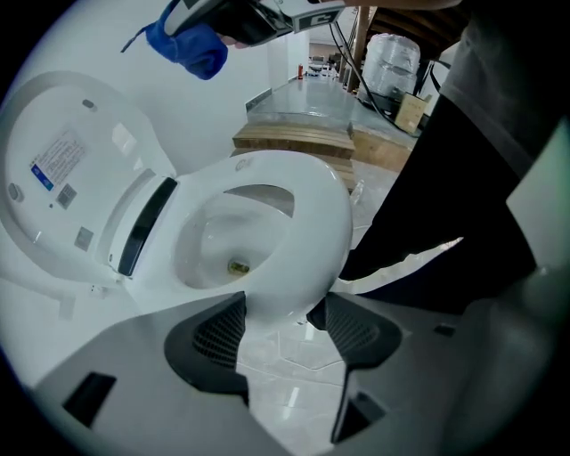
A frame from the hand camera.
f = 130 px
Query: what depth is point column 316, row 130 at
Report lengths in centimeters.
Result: 102.9 cm
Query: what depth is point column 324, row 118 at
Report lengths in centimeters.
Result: 101.2 cm
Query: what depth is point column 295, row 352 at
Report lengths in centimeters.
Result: 51.9 cm
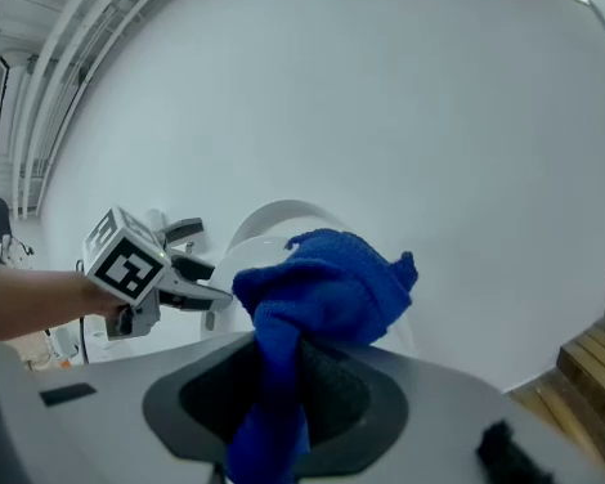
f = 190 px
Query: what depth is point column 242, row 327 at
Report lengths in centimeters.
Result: 43.6 cm
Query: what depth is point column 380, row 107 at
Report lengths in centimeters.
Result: 45.3 cm
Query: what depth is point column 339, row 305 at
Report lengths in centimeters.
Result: 10.7 cm
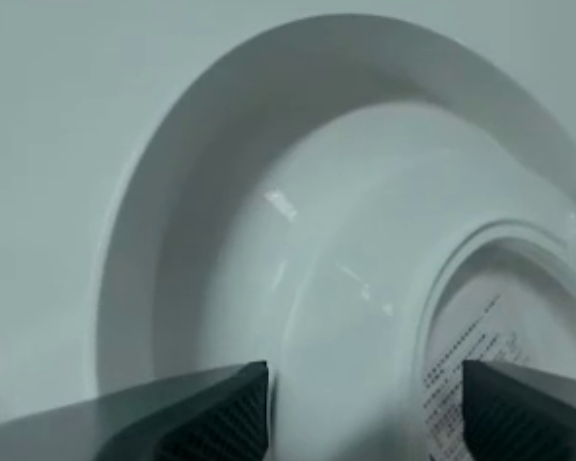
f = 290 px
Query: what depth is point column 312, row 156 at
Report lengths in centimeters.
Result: 14.5 cm
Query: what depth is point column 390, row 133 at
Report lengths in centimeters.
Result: 16.1 cm
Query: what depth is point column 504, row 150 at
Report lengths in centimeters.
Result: 18.2 cm
